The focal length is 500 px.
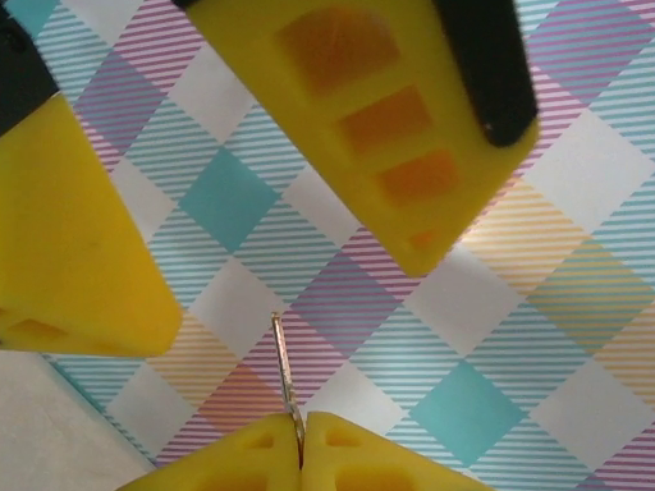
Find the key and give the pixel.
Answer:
(285, 361)

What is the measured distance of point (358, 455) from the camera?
74 millimetres

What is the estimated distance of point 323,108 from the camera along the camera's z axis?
5.5 cm

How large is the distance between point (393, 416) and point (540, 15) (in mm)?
440

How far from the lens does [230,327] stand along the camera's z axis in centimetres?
57.7

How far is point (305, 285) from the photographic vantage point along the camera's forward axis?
1.842 feet

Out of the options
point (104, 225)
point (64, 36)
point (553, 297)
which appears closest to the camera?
point (104, 225)

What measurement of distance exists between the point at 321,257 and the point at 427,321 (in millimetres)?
133

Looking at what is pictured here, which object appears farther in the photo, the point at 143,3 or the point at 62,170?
the point at 143,3

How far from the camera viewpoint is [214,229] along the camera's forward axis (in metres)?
0.569

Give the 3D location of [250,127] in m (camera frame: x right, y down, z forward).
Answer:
(-0.086, -0.130, 0.553)

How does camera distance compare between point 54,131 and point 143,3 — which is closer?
point 54,131

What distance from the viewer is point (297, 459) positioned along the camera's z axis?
0.073 meters

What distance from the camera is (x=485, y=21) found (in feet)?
0.154

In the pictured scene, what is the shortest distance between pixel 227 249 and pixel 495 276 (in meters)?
0.293

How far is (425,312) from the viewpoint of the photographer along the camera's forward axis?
54.7 cm

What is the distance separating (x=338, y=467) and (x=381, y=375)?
19.85 inches

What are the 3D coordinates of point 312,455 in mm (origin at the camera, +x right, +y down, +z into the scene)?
(-2, 31, 74)
